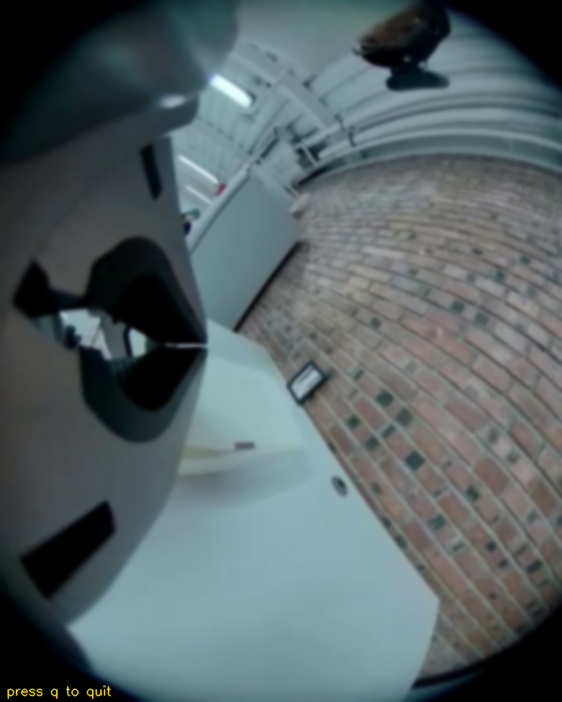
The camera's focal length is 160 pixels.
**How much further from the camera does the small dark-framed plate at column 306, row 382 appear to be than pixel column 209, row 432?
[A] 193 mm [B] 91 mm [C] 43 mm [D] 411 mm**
D

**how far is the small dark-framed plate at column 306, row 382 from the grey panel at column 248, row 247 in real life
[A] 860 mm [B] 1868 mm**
A

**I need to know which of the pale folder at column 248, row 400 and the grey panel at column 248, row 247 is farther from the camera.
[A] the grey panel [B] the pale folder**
A

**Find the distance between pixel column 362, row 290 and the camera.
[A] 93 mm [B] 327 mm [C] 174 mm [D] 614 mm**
D

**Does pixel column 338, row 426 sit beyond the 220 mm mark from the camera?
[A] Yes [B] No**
A

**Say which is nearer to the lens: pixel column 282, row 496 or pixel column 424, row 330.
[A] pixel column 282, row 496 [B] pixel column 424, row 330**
A

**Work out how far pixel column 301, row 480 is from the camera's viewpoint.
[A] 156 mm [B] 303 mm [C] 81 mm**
B

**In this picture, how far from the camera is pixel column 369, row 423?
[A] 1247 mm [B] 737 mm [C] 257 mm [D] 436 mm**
D

